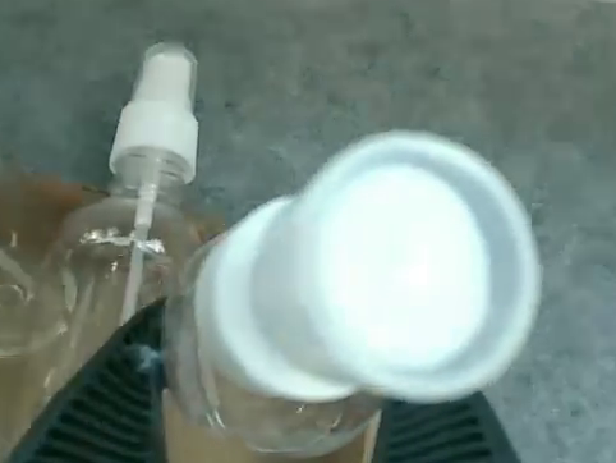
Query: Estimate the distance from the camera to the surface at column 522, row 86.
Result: Around 10.1 in
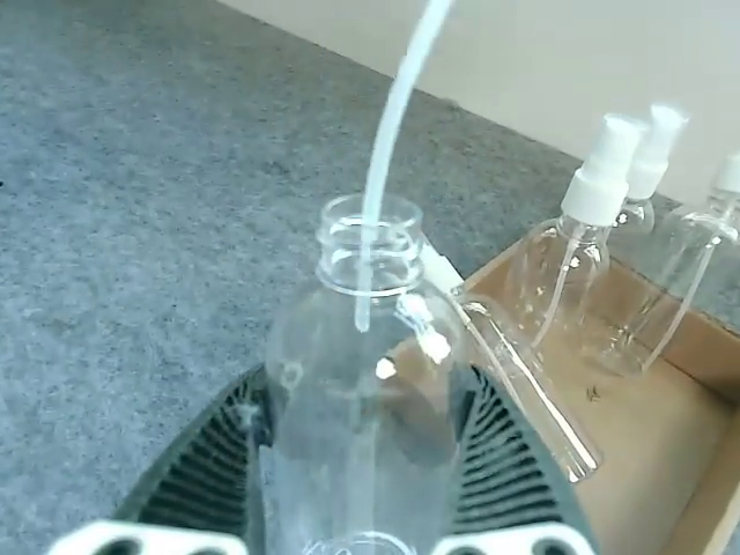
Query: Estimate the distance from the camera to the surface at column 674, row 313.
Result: Around 11.5 in
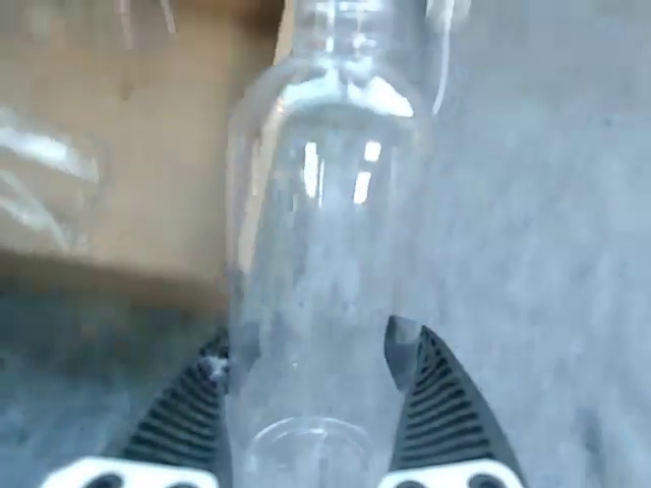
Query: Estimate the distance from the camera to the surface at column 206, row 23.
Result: Around 8.9 in
